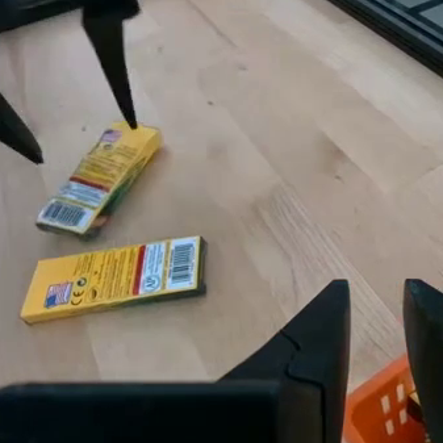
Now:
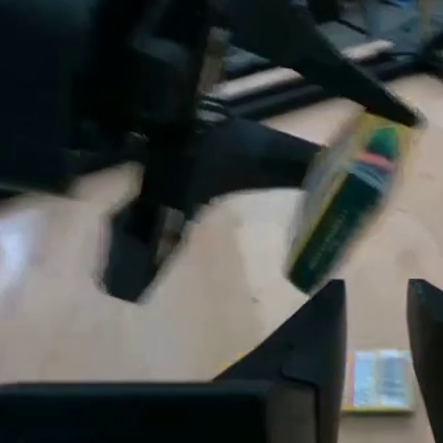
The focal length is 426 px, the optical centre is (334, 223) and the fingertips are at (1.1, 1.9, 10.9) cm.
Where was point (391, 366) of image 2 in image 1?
[180, 252]
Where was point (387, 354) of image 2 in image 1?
[178, 242]
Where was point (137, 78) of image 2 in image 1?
out of view
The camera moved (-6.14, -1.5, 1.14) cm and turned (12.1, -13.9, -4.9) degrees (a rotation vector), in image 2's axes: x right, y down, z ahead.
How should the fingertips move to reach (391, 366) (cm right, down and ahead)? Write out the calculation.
In image 1: (180, 252)
Lens distortion: small
With the camera's turn undone = (180, 252) rotated by (-12.1, 13.9, 4.9) degrees = (281, 332)
Shift in x = 281 − 391 = -110 px
Pixels from centre = 281 − 334 = -53 px
Depth = (focal length × move right − pixels from centre × move ahead) ÷ shift = (426 × (-6.14) − (-53) × 1.14) ÷ (-110) = (-2615.64 − (-60.42)) ÷ (-110) = -2555.22 ÷ (-110) = 23.2 cm
Right of the camera = (x − centre x) × depth ÷ focal length = (391 − 334) × 23.2 ÷ 426 = 3.1 cm
Down from the camera = (y − centre y) × depth ÷ focal length = (366 − 223) × 23.2 ÷ 426 = 7.8 cm
From the fingertips = (right, down, depth) − fingertips = (3.1, 7.8, 23.2) − (1.1, 1.9, 10.9) = (2.0, 5.9, 12.3) cm
Between the fingers? no
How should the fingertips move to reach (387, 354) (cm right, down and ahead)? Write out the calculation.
In image 1: (178, 242)
Lens distortion: small
With the camera's turn undone = (178, 242) rotated by (-12.1, 13.9, 4.9) degrees = (280, 322)
Shift in x = 280 − 387 = -107 px
Pixels from centre = 280 − 334 = -54 px
Depth = (focal length × move right − pixels from centre × move ahead) ÷ shift = (426 × (-6.14) − (-54) × 1.14) ÷ (-107) = (-2615.64 − (-61.56)) ÷ (-107) = -2554.08 ÷ (-107) = 23.9 cm
Right of the camera = (x − centre x) × depth ÷ focal length = (387 − 334) × 23.9 ÷ 426 = 3.0 cm
Down from the camera = (y − centre y) × depth ÷ focal length = (354 − 223) × 23.9 ÷ 426 = 7.3 cm
From the fingertips = (right, down, depth) − fingertips = (3.0, 7.3, 23.9) − (1.1, 1.9, 10.9) = (1.9, 5.4, 13.0) cm
Between the fingers? no
